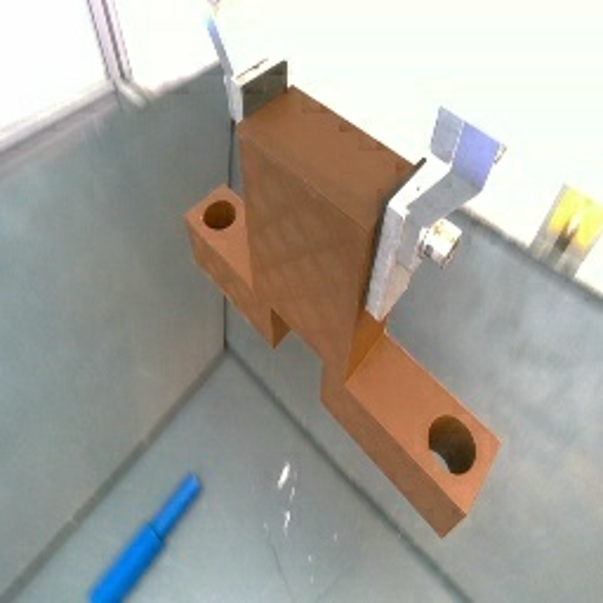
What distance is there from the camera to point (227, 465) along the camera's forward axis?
354 mm

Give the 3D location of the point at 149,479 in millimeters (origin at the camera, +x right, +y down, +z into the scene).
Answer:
(-136, 124, 345)

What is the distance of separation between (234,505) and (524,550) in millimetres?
238

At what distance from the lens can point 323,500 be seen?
0.340m

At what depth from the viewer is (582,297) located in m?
0.263

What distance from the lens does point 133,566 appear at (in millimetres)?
293

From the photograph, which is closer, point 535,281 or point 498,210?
point 535,281

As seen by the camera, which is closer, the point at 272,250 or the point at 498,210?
the point at 272,250

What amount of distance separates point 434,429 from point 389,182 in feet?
0.287

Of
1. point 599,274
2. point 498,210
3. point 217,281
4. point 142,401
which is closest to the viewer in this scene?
point 217,281

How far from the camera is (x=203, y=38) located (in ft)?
2.241

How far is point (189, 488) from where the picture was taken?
0.326 m

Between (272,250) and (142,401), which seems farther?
(142,401)

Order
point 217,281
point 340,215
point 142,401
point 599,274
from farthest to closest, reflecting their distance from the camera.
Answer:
point 142,401
point 599,274
point 217,281
point 340,215

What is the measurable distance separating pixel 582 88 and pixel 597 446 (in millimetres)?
209

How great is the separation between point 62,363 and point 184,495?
5.34 inches

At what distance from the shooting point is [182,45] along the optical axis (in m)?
0.664

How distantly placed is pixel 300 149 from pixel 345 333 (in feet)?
0.170

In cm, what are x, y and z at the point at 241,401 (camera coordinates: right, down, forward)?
(-5.6, 7.7, 38.7)

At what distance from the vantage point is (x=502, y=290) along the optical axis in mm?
286

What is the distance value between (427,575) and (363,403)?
9.07 inches

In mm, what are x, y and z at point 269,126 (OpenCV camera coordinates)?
(-9, -46, 128)

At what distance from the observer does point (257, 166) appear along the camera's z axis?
5.07 inches
